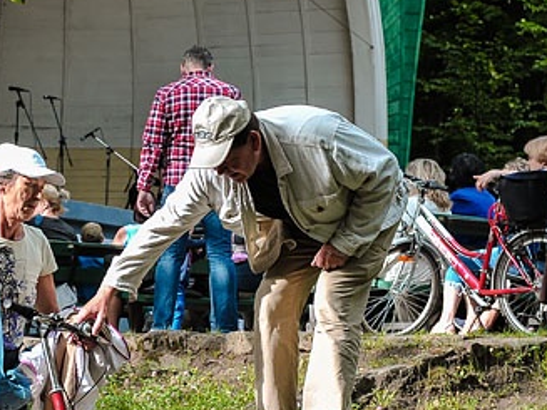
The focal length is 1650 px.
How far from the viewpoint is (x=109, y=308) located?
6.15 meters

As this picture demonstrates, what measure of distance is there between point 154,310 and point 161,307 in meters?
0.07

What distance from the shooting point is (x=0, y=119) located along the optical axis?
65.6 feet

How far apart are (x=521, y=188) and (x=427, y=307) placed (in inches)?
50.6

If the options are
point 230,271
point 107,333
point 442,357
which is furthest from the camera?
point 230,271

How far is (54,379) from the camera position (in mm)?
5985

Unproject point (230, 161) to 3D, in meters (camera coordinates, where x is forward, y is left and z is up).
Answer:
(6.03, 0.16, 0.16)

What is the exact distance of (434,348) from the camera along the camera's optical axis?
8.89 metres

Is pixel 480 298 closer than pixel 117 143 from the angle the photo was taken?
Yes

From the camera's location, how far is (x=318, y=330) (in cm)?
636

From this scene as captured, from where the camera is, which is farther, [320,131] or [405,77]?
[405,77]

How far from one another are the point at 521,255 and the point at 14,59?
414 inches

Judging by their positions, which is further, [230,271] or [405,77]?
[405,77]

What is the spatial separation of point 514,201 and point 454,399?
2.23 meters

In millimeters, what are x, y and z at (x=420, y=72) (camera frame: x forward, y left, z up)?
(29243, -2535, 2280)

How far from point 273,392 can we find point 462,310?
15.4 ft

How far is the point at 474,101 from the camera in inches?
1107

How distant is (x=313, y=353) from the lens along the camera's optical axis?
21.1ft

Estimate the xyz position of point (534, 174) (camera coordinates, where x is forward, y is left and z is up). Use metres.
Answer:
(10.15, -1.56, 0.17)

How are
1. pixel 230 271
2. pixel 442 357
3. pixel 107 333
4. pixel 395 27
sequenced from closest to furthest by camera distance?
pixel 107 333 < pixel 442 357 < pixel 230 271 < pixel 395 27

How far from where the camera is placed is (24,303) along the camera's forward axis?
6.24 m

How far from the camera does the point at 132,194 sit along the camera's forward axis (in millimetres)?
13558

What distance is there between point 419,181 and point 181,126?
106 inches
